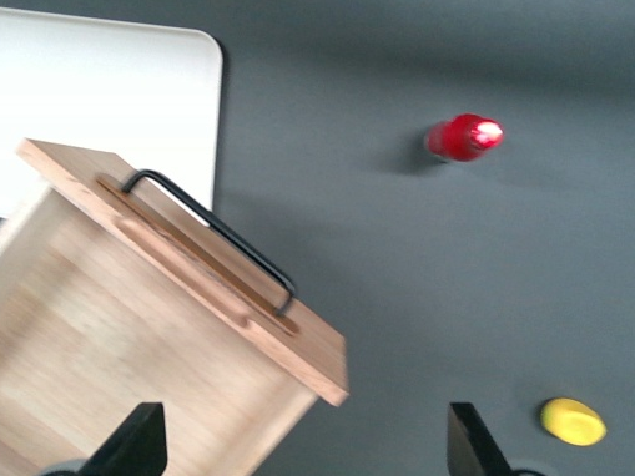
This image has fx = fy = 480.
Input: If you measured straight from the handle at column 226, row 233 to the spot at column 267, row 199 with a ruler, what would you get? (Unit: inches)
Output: Roughly 10.5 in
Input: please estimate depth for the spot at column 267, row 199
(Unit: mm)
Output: Roughly 653 mm
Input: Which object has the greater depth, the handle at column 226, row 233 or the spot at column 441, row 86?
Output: The spot at column 441, row 86
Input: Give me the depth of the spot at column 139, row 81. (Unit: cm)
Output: Roughly 63.5 cm
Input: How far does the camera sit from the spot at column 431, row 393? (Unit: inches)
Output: Roughly 27.1 in
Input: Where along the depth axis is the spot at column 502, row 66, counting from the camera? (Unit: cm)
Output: Roughly 61.6 cm
